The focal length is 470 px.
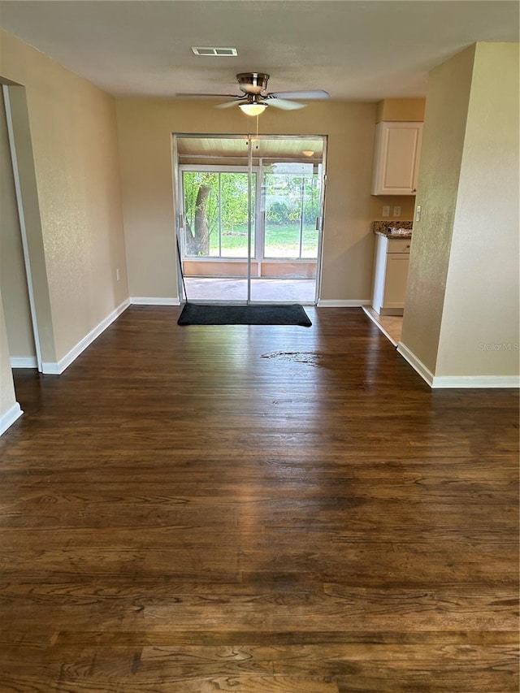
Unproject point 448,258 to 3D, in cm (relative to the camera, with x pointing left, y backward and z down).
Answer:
(-143, -356, -67)

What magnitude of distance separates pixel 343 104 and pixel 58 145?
3.48 metres

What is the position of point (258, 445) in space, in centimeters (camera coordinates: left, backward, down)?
(1, -296, 63)

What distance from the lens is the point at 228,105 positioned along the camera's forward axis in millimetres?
4422

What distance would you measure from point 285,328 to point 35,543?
12.4 ft

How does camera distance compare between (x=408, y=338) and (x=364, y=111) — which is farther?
(x=364, y=111)

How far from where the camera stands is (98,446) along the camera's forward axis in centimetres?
293

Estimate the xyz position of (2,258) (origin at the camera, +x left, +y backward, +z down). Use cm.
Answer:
(207, -377, -71)

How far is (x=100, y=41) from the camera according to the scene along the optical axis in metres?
3.25

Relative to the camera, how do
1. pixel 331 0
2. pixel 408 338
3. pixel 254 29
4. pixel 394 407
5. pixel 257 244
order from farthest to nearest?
pixel 257 244, pixel 408 338, pixel 394 407, pixel 254 29, pixel 331 0

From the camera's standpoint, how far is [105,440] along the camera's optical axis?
9.83ft

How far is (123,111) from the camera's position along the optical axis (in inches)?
225

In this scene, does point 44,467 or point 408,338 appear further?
point 408,338

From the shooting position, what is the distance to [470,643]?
1681 mm

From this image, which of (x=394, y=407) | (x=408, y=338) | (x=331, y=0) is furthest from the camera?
(x=408, y=338)

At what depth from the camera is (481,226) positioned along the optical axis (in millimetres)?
3477

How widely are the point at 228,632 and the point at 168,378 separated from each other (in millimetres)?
2504

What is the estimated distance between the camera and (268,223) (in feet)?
21.6

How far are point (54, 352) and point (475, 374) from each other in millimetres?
3549

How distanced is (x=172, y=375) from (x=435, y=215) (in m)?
2.56

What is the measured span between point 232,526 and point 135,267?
187 inches

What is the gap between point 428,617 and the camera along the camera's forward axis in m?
1.78
